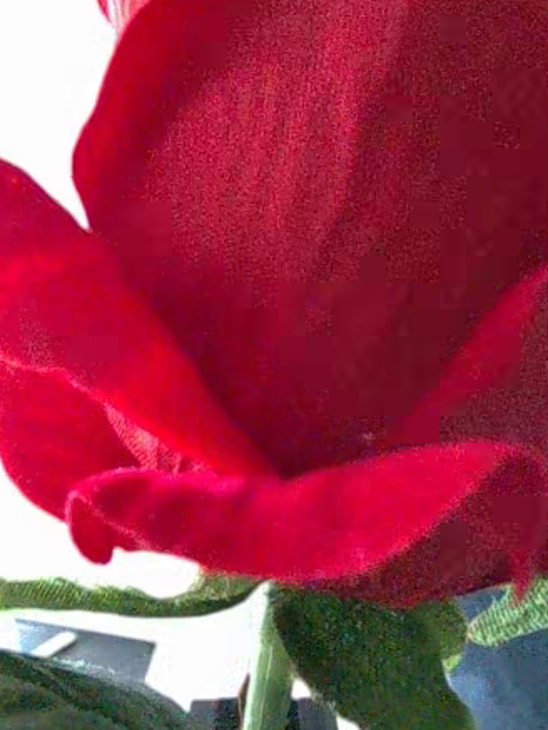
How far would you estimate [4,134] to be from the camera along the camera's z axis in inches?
89.11

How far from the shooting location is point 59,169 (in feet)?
7.122

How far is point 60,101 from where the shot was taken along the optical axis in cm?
211.6

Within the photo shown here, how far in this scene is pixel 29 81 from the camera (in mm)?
2162

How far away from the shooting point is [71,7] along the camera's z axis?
201.9 cm
